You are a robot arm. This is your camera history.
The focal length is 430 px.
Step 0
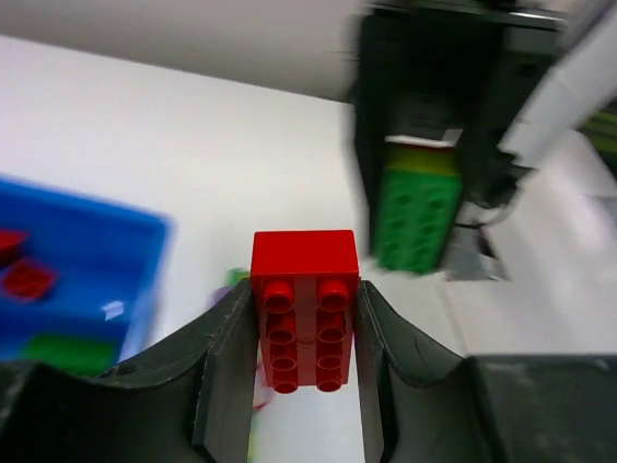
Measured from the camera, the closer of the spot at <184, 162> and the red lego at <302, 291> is the red lego at <302, 291>.
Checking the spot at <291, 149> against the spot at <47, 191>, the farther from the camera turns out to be the spot at <291, 149>.
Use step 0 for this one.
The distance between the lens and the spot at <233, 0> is 611 mm.
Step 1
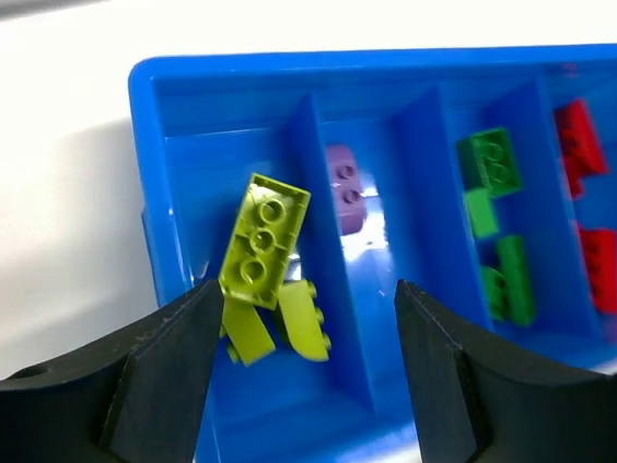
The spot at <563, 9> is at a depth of 380 mm.
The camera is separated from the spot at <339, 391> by 260 mm.
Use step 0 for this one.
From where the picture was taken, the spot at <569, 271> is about 677 mm away.
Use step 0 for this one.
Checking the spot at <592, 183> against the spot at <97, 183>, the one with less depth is the spot at <97, 183>.
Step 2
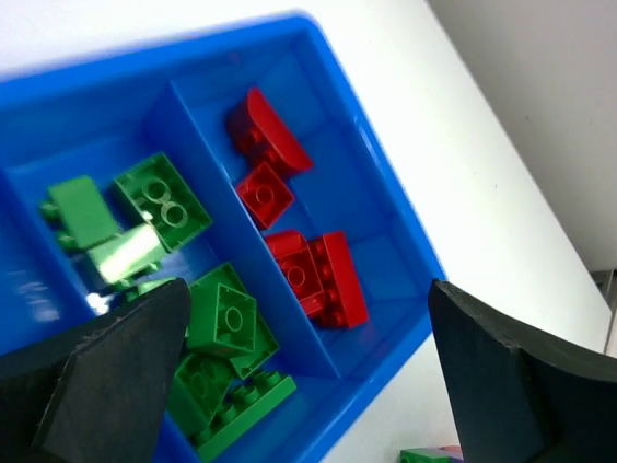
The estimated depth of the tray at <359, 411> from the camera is 209 mm.
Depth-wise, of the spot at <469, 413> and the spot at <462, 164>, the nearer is the spot at <469, 413>.
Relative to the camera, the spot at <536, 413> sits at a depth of 73 mm.
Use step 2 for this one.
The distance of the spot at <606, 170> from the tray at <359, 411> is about 506 mm.
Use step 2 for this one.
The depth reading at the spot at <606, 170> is 528 mm.
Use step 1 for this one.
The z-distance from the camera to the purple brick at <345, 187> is 271 mm.
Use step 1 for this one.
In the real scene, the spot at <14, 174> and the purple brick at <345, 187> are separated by 189 mm, point to point.
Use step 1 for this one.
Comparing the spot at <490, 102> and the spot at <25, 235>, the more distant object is the spot at <490, 102>.
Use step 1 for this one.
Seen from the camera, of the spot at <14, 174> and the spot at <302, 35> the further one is the spot at <302, 35>.
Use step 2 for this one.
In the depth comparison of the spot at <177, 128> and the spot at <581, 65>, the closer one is the spot at <177, 128>.
